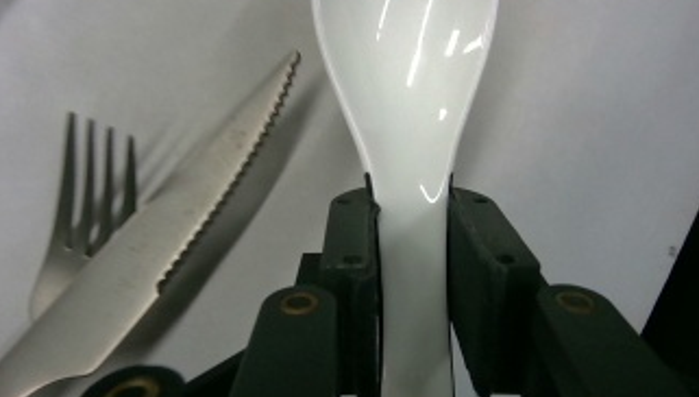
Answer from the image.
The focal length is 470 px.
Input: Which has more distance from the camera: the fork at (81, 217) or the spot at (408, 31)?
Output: The fork is the more distant one.
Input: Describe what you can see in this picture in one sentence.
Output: A dark gripper holds a glossy white spoon above a pale surface, with a metal knife lying across a metal fork on the left.
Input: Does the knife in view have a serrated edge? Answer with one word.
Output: Yes
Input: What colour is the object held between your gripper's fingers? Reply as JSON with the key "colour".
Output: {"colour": "white"}
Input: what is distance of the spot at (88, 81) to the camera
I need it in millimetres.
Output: Somewhere near 144 mm.
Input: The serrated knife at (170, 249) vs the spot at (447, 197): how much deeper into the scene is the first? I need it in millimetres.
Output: 32 mm, approximately.
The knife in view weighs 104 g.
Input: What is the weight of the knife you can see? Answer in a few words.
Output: 104 g
